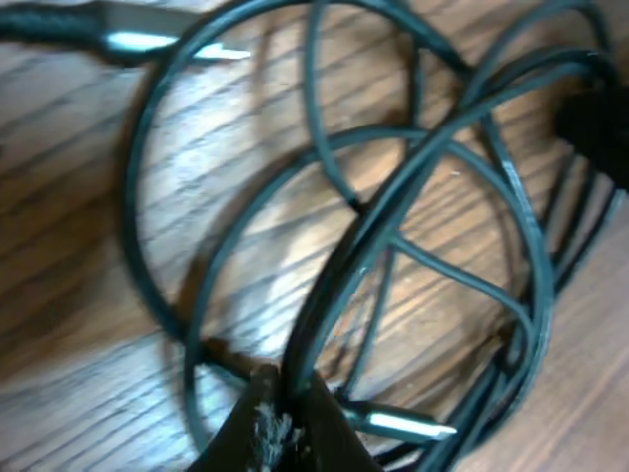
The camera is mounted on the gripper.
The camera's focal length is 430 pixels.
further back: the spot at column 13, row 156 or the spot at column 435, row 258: The spot at column 435, row 258
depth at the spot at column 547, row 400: 21 cm
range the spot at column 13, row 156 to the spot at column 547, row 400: 23 cm
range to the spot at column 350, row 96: 12 cm
